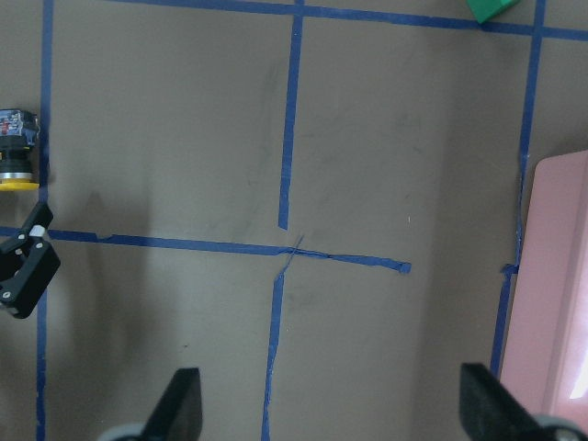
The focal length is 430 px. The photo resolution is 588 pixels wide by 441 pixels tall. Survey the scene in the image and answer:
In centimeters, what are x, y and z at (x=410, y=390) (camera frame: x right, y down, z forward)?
(12.3, 18.0, 45.5)

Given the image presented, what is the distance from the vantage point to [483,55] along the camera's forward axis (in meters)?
0.42

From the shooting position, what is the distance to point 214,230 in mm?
435

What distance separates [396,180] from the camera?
0.43 m

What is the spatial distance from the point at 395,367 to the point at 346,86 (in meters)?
0.29

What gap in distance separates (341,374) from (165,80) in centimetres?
35.0

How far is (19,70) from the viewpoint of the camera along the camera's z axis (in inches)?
16.38

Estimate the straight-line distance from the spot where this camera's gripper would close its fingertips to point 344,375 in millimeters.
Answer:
313

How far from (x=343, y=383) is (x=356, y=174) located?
222 mm

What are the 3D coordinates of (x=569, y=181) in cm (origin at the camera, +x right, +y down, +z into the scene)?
(23.7, -3.5, 36.7)

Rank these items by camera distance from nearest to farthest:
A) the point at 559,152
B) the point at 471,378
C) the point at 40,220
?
the point at 471,378 → the point at 40,220 → the point at 559,152

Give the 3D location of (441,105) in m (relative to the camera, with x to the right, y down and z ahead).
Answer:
(0.145, -0.116, 0.422)

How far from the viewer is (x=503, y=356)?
0.45 meters

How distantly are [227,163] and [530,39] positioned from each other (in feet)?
1.05

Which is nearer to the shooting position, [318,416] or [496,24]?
[496,24]

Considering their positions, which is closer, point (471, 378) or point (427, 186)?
point (471, 378)

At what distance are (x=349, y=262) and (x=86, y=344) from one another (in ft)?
0.95

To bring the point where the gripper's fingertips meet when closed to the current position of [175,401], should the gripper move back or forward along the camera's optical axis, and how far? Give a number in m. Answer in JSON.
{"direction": "back", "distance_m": 0.039}

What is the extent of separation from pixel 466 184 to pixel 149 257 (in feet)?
1.09

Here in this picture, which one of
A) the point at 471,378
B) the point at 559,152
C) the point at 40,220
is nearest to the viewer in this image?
the point at 471,378

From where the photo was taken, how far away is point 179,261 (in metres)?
0.44

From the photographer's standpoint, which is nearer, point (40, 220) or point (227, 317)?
point (40, 220)

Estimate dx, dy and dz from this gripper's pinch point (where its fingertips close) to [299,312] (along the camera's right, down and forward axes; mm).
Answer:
(-7, 37, 284)

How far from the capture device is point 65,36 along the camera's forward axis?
412mm

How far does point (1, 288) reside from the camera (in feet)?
1.09

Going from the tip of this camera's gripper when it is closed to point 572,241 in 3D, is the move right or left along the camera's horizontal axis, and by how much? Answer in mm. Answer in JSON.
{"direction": "right", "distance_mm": 218}

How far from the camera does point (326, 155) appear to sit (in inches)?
16.81
